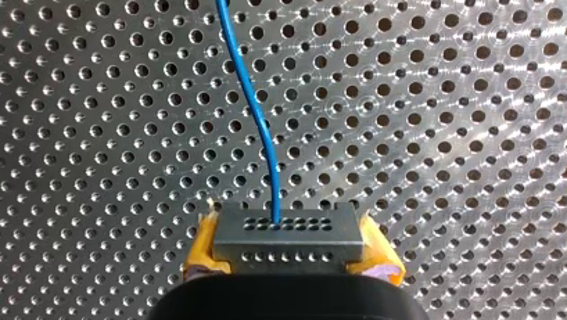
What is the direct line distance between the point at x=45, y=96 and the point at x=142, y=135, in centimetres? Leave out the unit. 7.2
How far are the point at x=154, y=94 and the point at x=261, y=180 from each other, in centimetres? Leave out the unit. 9.4
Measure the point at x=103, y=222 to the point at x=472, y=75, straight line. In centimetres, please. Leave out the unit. 28.3
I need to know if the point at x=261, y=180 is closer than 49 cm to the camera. Yes.
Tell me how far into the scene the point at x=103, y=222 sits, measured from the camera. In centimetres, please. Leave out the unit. 32.2
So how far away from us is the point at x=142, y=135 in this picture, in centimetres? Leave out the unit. 29.6
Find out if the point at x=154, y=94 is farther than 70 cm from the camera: No.
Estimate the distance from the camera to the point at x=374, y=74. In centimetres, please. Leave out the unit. 27.1
